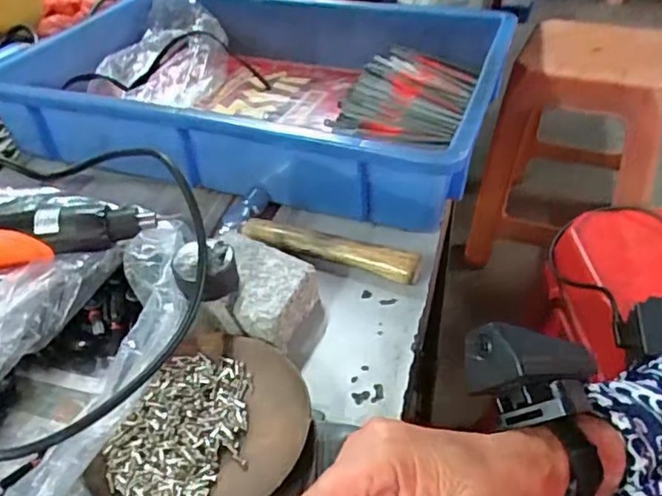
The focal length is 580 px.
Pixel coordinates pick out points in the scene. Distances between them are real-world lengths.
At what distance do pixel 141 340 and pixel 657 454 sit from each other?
278mm

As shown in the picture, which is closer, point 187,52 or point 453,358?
point 187,52

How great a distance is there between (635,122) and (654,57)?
14.3cm

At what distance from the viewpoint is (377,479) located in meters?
0.209

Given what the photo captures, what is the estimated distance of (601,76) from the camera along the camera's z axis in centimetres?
111.1

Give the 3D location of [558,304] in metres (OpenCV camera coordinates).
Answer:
(0.272, 0.068, 0.699)

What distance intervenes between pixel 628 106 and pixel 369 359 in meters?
0.955

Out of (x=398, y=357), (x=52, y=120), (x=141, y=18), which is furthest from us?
(x=141, y=18)

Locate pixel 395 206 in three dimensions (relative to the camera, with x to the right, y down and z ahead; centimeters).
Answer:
(4.8, -3.1, 43.4)

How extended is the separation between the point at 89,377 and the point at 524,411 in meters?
0.245

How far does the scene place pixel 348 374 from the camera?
345 mm

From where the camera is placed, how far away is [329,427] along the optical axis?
0.998 feet

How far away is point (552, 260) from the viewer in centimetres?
68.8

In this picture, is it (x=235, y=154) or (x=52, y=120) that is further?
(x=52, y=120)

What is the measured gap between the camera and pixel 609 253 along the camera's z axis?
61.5cm

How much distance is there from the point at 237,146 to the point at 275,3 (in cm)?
30.1

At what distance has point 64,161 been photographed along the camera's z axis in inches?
21.17

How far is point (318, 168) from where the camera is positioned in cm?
43.2

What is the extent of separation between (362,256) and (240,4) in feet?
1.347

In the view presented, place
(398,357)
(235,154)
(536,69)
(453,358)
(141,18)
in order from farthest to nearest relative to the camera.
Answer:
1. (453,358)
2. (536,69)
3. (141,18)
4. (235,154)
5. (398,357)

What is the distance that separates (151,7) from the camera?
71.0cm

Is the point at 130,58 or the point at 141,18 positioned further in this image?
the point at 141,18

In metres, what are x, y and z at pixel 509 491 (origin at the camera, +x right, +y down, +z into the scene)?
(0.068, 0.092, 0.222)
